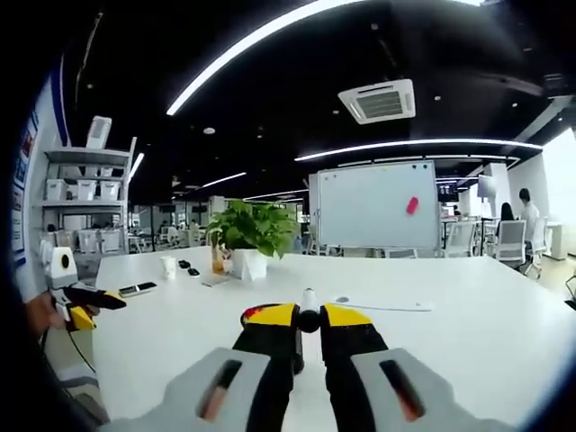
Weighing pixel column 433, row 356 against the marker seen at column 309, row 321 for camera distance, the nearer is the marker seen at column 309, row 321.
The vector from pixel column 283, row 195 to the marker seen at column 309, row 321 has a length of 524.8 cm.
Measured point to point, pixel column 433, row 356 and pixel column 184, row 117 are 355.0 cm apart.
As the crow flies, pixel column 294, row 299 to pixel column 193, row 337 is 31.8 cm.
